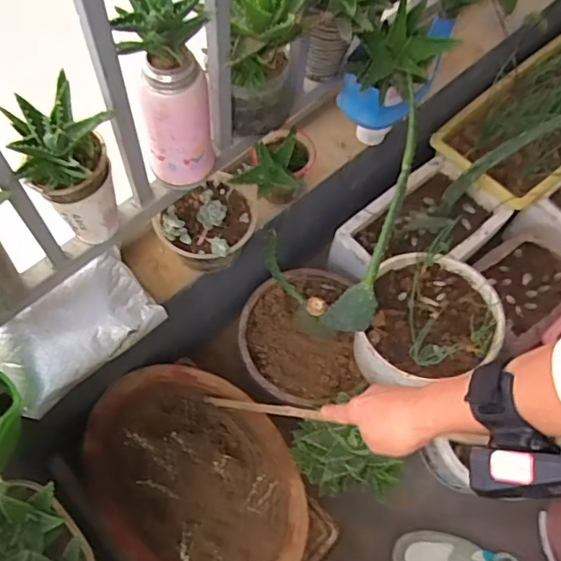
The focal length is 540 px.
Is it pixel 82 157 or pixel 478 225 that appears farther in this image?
pixel 478 225

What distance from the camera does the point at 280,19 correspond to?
596 millimetres

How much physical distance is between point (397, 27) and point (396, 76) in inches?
2.28

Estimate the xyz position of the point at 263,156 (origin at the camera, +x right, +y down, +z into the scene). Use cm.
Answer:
(-2.4, -16.1, 70.9)

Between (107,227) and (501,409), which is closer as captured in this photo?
(501,409)

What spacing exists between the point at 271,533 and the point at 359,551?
183 millimetres

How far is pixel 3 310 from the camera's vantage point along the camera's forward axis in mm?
596

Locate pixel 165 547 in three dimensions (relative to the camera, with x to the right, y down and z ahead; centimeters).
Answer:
(-16.2, 37.6, 74.8)

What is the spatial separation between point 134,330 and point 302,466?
304 mm

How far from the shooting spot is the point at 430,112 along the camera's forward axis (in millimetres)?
1012

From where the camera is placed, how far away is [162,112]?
0.580 m

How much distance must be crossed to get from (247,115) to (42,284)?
33.4 cm

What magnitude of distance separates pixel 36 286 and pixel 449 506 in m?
0.725

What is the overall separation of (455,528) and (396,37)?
0.735 meters

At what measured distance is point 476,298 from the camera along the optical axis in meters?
0.780

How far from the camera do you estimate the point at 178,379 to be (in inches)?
32.76

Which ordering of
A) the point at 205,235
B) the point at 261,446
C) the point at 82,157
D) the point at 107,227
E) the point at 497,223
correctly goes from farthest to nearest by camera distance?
the point at 497,223, the point at 261,446, the point at 205,235, the point at 107,227, the point at 82,157

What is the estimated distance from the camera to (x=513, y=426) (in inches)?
16.06

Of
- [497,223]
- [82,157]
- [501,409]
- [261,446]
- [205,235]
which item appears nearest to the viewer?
[501,409]

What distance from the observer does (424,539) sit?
34.64 inches

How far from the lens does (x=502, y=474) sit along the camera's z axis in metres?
0.400

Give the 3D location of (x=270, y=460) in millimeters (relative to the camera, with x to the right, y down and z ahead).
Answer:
(-17, 269, 812)

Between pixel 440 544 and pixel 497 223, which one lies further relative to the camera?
pixel 497 223
